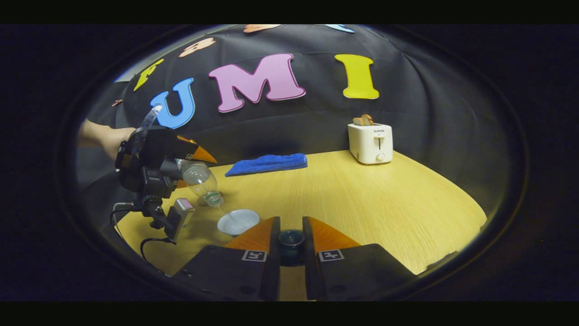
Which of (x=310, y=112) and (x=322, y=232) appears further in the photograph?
(x=310, y=112)

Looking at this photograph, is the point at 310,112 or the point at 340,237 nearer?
the point at 340,237

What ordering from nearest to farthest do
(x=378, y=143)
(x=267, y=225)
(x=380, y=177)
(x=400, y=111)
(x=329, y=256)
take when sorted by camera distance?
1. (x=329, y=256)
2. (x=267, y=225)
3. (x=380, y=177)
4. (x=378, y=143)
5. (x=400, y=111)

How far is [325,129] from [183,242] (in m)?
0.670

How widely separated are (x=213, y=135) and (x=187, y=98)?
0.267 m

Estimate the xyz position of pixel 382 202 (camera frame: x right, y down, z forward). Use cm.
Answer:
(20.8, 9.0, 26.8)

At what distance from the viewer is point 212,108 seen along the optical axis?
0.532 m

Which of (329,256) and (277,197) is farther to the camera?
(277,197)

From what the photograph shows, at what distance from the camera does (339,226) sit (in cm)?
23.7

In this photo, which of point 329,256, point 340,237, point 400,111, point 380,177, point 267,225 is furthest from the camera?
point 400,111

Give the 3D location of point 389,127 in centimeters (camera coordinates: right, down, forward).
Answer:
(33.5, -15.0, 38.8)

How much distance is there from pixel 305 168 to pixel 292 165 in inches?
1.99

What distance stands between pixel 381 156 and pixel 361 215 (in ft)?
0.967

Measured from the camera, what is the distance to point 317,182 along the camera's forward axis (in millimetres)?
423

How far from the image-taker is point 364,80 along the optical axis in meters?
0.460

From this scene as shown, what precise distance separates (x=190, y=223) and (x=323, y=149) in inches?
24.20

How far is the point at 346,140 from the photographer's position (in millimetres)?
628

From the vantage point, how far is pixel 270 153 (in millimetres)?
661

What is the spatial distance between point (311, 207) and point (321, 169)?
0.735 ft

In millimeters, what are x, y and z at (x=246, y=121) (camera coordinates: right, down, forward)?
(-190, -220, 576)

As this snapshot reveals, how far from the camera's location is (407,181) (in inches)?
12.17

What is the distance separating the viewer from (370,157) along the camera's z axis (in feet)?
1.475

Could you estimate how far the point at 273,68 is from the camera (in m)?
0.456
